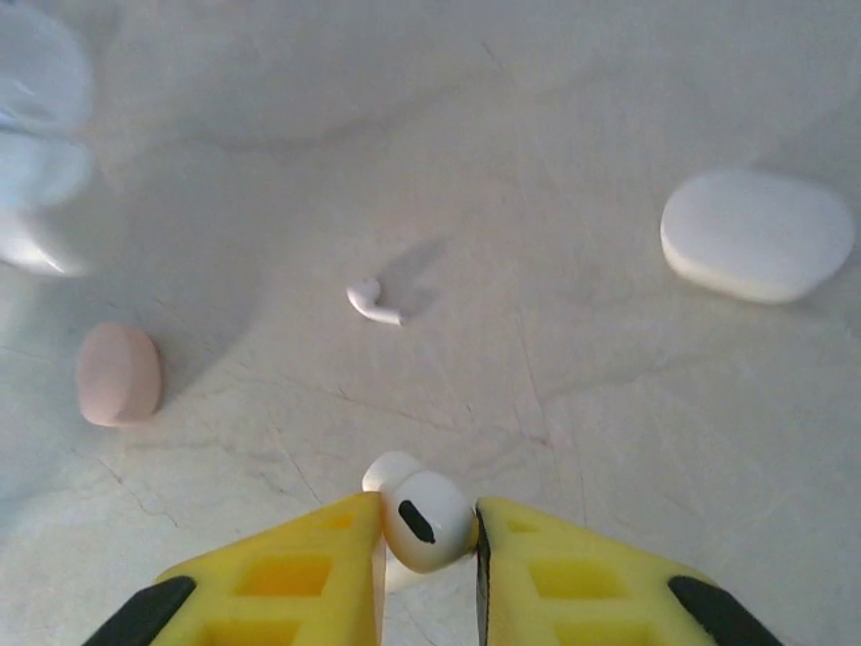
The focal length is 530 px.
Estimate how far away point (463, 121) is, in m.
0.272
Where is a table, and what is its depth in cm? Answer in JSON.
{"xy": [565, 108], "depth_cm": 25.2}
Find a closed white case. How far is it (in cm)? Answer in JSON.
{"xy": [762, 232], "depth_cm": 18.2}
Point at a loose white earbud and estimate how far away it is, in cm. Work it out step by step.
Pixel: (370, 299)
Opposite edges: (358, 282), (385, 322)
Apparent size = √((385 − 358)² + (322 − 282)²) = 48 px
True size ≈ 2.4 cm
Distance from the camera = focal length × true size ÷ apparent size = 530 × 2.4 ÷ 48 = 26.5 cm
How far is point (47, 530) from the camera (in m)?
0.305
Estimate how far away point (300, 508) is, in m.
0.248
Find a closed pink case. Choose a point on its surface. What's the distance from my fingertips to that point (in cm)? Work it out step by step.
Where the fingertips would meet: at (432, 524), depth ≈ 9.3 cm
Closed pink case: at (119, 373), depth ≈ 28.2 cm
Forward = object depth − fingertip depth = 28.2 − 9.3 = 18.9 cm
Right of the fingertips ≈ -16.6 cm
Down from the fingertips ≈ -0.9 cm
Straight-line distance = √(forward² + right² + down²) = √(18.9² + (-16.6)² + (-0.9)²) = 25.2 cm
